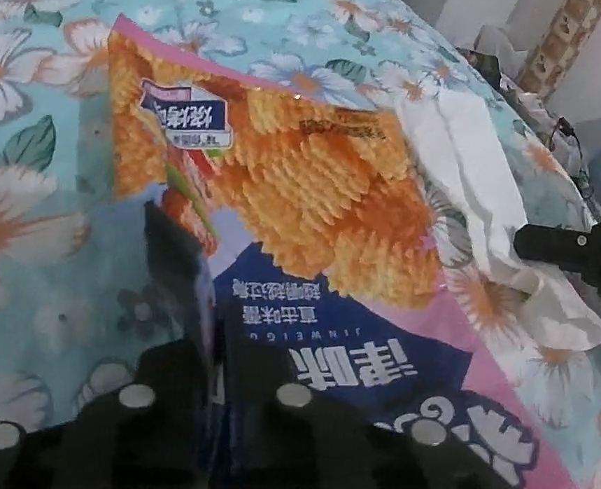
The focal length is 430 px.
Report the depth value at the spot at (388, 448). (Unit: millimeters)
about 74 mm
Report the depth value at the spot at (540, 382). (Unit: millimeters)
about 159 mm
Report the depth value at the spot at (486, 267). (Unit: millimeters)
about 185 mm
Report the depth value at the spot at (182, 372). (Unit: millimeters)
about 85 mm
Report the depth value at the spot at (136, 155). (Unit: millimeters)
about 143 mm
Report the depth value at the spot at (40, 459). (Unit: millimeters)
about 58 mm
